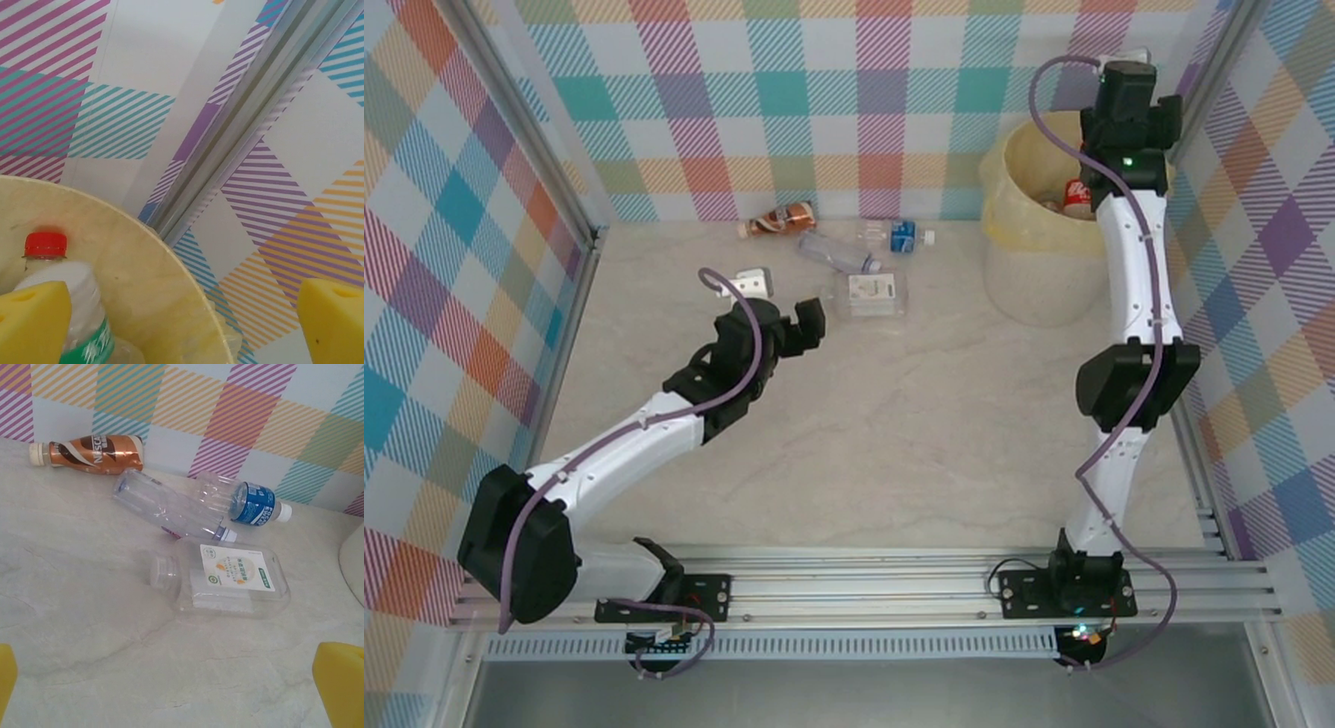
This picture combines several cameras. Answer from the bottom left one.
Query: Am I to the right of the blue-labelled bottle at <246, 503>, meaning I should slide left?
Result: No.
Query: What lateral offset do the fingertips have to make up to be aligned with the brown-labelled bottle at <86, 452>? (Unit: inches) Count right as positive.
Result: -4
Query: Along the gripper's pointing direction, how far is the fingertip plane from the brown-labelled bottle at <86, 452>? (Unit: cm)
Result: 38
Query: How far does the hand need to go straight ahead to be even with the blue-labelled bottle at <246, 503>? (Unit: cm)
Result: 36
